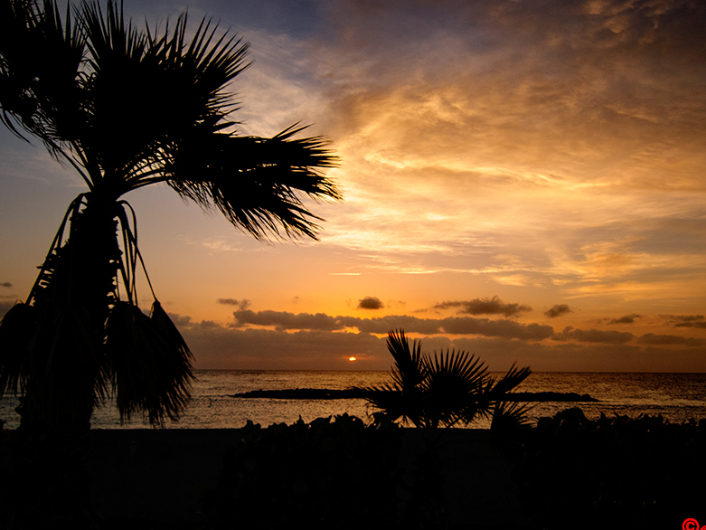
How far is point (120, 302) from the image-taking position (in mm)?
5002

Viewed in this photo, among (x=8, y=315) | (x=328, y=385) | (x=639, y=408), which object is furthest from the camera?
(x=328, y=385)

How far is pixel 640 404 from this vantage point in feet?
145

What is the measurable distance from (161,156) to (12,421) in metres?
27.5

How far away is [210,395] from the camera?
4863 cm

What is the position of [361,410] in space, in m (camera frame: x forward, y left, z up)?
(36.95, -0.56, -10.40)

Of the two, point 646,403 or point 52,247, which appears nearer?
point 52,247

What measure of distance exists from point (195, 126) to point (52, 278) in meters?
2.10

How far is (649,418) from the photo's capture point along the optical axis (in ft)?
15.8

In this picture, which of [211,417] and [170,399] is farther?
[211,417]

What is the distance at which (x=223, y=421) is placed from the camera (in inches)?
1135

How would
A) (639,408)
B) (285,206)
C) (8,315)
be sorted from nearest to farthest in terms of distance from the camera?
1. (8,315)
2. (285,206)
3. (639,408)

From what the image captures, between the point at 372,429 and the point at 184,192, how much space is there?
3371 millimetres

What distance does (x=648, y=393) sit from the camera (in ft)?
193

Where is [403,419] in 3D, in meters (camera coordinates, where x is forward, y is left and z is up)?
(5.21, -0.51, -1.56)

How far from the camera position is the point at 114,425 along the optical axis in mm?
26390

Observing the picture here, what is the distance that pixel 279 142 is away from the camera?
5.81m

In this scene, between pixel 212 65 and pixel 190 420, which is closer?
pixel 212 65

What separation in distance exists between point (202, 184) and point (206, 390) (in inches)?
2142

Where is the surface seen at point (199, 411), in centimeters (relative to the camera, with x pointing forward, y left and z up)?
(3341, 999, -952)

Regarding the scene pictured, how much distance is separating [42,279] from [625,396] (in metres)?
61.0

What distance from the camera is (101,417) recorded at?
2955 cm

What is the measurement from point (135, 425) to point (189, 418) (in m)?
3.91
